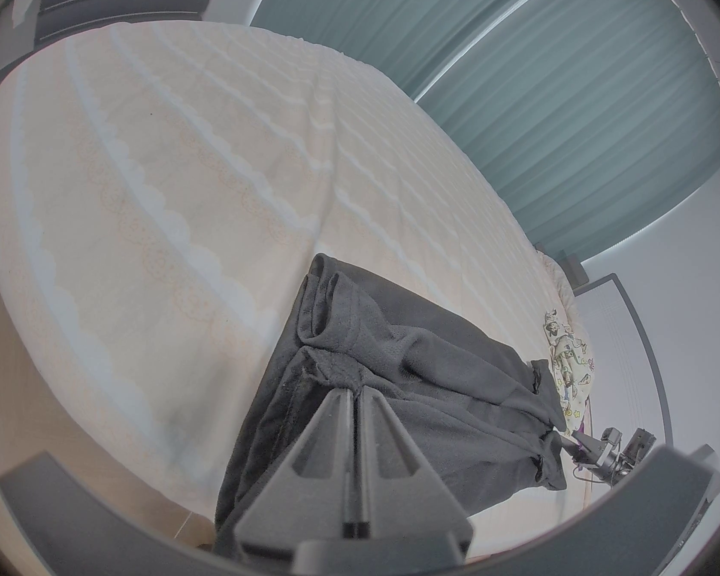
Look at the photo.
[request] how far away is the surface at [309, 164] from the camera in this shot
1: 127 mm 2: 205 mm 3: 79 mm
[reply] 2
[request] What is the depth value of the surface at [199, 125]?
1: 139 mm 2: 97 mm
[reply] 1
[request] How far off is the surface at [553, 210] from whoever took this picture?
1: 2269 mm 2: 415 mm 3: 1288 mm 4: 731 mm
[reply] 3
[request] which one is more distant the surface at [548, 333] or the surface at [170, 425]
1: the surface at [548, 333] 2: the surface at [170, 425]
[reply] 1
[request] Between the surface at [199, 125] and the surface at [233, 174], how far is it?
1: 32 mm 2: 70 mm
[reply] 2
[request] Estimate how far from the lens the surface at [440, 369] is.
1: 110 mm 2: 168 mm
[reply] 2
